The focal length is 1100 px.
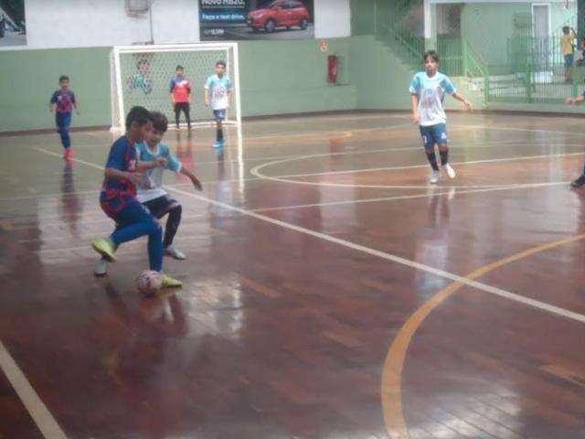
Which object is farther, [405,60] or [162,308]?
[405,60]

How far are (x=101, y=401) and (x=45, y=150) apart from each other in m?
21.2

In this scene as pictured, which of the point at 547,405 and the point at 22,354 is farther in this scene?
the point at 22,354

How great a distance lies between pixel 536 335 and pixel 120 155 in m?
3.91

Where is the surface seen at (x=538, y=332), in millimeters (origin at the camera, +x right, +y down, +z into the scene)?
(1705, 781, 7602)

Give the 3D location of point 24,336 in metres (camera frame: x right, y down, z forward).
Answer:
(-1.97, 0.86, 8.06)

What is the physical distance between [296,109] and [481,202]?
2623 centimetres

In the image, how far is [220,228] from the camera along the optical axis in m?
12.9

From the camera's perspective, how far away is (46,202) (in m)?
16.0

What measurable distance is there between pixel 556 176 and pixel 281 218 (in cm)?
513

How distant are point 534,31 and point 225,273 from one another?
104 ft

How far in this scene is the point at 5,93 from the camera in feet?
114

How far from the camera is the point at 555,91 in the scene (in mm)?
33812

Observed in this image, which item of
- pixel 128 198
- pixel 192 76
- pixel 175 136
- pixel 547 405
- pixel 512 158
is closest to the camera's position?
pixel 547 405

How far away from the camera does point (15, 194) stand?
17234 millimetres

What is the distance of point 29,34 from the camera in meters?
35.0

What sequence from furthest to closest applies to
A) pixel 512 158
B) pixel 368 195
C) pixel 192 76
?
pixel 192 76, pixel 512 158, pixel 368 195

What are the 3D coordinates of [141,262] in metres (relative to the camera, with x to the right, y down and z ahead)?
(-1.50, 0.43, 10.91)

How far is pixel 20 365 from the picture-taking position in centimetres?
726

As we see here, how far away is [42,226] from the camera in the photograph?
44.6 ft

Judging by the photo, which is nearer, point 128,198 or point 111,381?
point 111,381

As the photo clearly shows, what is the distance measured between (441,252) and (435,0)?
91.4ft

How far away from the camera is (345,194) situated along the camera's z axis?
614 inches
